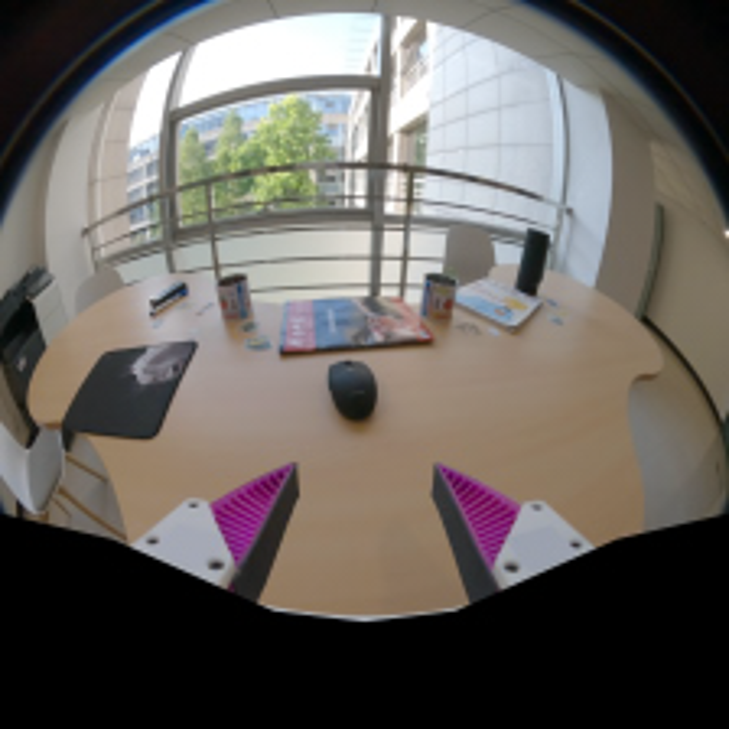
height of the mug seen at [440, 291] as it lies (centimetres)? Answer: 8.1 cm
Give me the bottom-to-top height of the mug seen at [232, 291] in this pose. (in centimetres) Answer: 8.2 cm
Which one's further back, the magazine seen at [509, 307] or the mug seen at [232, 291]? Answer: the magazine
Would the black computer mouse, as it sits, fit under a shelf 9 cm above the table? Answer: yes
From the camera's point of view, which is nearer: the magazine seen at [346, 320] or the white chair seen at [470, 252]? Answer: the magazine
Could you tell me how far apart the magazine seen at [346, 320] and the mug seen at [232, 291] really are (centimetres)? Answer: 24.4 cm
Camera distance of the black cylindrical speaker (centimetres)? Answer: 69.6 cm
